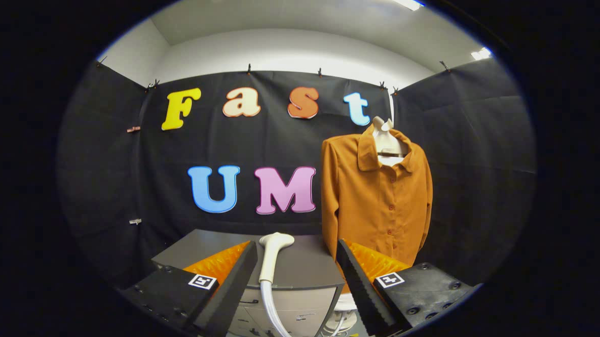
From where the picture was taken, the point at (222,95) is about 88 centimeters away.
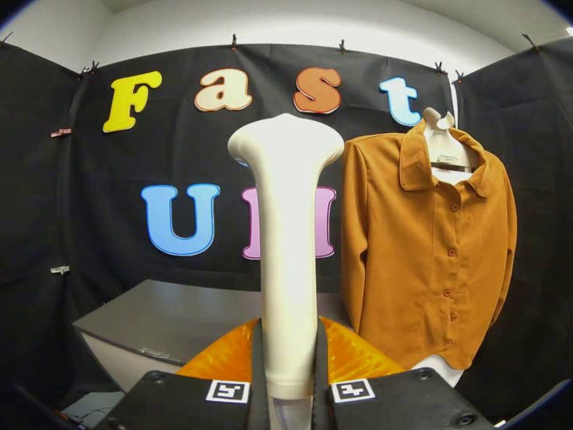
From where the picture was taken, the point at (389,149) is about 42 centimeters away.
